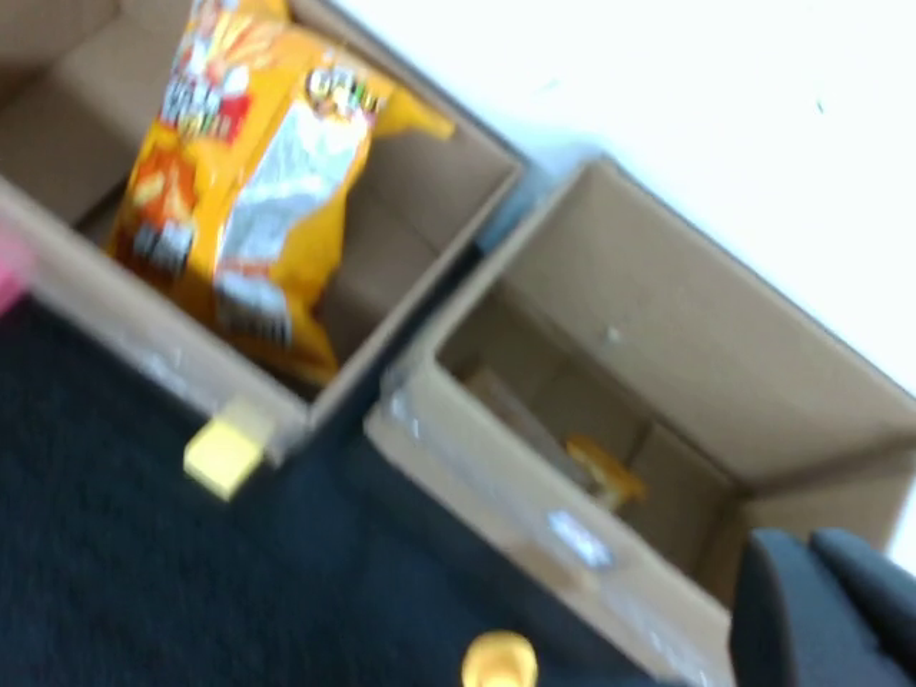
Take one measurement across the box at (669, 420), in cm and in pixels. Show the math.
Physical size ≈ 24.0 cm
Edge pixels: (539, 580), (775, 292)
Size in the image = √((775 - 539)² + (580 - 292)²) = 372 px
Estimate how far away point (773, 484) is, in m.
0.65
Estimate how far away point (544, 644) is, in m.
0.60
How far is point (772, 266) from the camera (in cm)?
54.2
